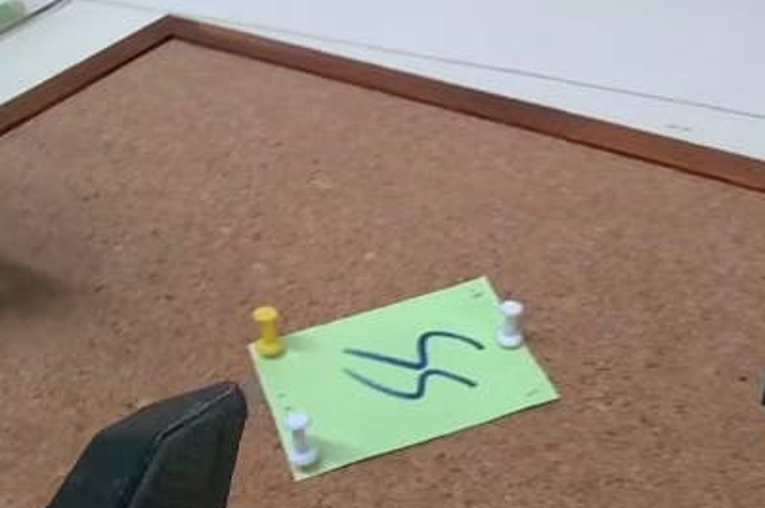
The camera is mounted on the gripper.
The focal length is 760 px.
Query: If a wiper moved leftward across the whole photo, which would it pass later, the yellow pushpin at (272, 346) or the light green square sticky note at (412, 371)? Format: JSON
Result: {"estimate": "the yellow pushpin"}
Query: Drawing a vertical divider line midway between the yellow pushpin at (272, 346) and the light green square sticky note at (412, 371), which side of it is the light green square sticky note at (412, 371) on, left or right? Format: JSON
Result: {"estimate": "right"}
